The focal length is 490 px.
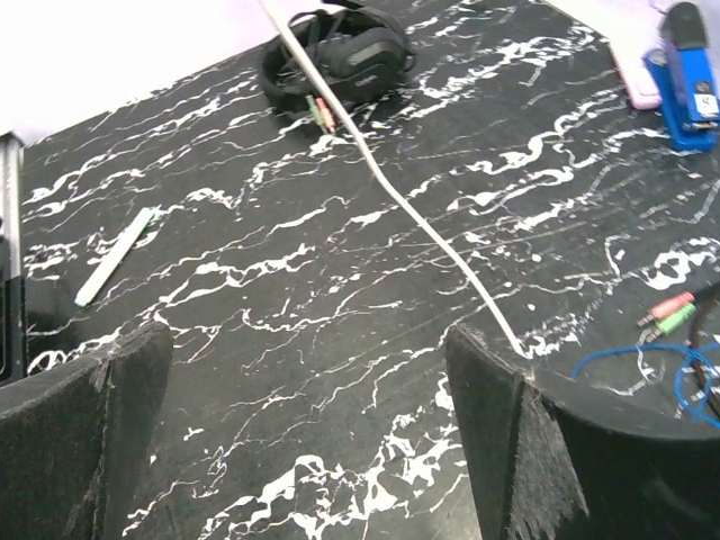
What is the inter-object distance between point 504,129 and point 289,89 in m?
0.239

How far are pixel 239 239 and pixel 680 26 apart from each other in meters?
0.471

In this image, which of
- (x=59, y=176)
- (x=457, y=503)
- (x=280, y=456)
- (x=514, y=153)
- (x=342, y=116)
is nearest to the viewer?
(x=457, y=503)

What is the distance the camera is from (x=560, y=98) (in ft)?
1.741

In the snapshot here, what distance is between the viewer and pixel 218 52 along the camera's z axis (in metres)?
0.692

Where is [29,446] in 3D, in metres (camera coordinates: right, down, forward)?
(-0.053, 0.028, 0.075)

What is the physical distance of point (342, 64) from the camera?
52.7 centimetres

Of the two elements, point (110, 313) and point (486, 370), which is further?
point (110, 313)

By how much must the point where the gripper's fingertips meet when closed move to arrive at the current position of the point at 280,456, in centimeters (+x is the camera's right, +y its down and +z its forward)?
(-4.1, 11.6, 20.2)

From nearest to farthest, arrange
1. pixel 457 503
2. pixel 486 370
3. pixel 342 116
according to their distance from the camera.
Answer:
pixel 486 370
pixel 457 503
pixel 342 116

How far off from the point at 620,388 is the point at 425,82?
0.398m

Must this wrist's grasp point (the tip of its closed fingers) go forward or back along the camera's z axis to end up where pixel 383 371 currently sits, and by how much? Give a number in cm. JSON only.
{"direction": "forward", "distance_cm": 22.9}

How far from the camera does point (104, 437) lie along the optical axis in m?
0.100

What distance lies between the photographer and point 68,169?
1.952ft

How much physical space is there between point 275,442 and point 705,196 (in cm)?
41.2

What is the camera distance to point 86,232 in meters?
0.521

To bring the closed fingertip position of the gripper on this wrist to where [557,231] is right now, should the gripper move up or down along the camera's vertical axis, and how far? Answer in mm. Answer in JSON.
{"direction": "up", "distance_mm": 53}

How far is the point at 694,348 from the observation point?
35.3cm

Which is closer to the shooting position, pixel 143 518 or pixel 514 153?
pixel 143 518

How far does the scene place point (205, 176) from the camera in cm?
54.5

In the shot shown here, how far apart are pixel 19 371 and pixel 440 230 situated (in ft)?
1.346

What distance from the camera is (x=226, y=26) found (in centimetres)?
68.1

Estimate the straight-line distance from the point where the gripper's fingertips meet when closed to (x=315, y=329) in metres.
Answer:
0.263

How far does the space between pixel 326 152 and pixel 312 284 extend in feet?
0.571

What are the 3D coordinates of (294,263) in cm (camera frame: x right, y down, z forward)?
(-6.2, -0.6, 45.2)

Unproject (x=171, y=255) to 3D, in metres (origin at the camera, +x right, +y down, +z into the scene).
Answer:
(-0.191, -0.014, 0.482)

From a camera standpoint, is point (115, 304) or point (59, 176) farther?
point (59, 176)
